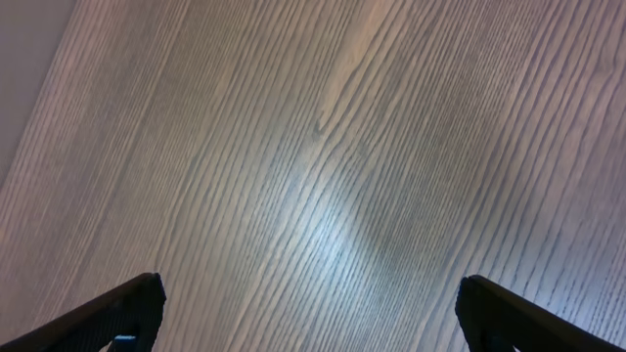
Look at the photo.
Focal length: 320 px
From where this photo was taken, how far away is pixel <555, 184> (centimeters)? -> 27.9 cm
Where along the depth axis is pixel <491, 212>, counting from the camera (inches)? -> 11.3 in
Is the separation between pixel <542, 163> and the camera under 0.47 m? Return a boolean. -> true
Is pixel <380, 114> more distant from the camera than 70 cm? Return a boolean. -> false
